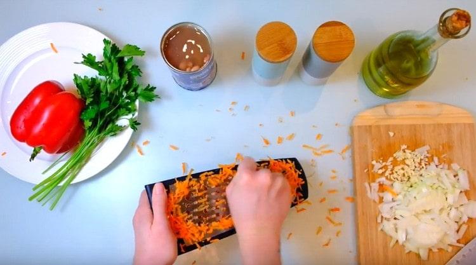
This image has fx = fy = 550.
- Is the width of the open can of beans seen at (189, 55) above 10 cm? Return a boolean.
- false
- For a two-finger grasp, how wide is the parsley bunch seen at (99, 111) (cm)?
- 11.9 cm
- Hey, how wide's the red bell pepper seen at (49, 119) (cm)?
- 10.7 cm
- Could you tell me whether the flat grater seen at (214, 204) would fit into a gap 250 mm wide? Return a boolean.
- true
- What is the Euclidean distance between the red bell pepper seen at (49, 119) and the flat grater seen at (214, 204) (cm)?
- 27.6 cm
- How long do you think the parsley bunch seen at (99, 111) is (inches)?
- 11.2 in
